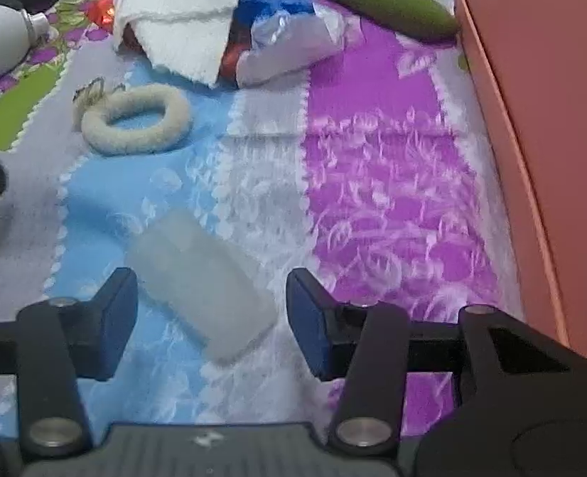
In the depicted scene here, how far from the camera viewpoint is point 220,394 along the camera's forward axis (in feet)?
0.560

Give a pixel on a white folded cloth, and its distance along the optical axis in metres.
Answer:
(180,12), 0.308 metres

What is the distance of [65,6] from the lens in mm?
394

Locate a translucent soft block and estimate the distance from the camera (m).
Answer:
(202, 283), 0.193 m

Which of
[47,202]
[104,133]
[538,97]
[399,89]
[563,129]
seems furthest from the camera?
[399,89]

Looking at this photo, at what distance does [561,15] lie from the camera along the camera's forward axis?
14.8 centimetres

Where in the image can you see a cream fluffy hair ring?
(136, 119)

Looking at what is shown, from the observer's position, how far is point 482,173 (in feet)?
0.760

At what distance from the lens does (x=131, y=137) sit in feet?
0.838

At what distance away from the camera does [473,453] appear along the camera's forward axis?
0.057m

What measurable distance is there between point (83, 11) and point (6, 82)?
105mm

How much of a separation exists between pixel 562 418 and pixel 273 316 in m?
0.138

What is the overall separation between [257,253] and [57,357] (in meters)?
0.143

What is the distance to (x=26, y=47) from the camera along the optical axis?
35.0 cm

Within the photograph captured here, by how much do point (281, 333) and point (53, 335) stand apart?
0.114 m

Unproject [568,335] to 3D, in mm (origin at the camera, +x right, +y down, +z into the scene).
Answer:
(84, 32, 143)

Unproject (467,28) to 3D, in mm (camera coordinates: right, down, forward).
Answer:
(114, -127, 303)

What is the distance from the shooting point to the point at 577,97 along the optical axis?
0.143 meters

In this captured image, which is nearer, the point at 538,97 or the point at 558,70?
the point at 558,70
